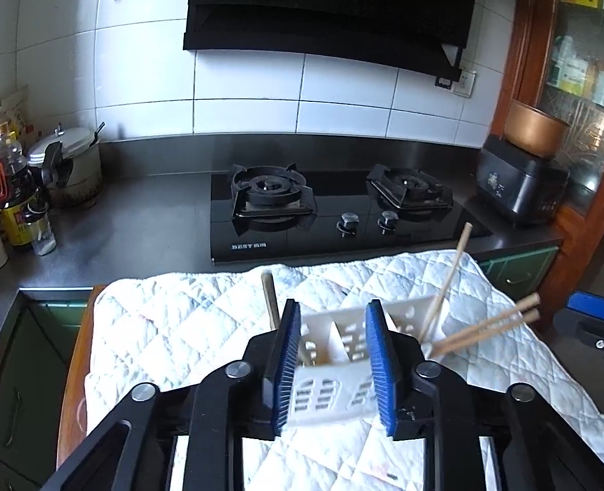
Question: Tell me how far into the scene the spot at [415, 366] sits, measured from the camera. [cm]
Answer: 7.9

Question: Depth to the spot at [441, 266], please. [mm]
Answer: 607

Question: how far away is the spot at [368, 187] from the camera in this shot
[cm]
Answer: 95.9

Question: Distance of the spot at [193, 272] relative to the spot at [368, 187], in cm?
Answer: 60.9

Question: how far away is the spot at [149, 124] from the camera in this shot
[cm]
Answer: 84.5

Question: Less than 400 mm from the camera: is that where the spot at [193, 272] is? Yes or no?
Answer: no

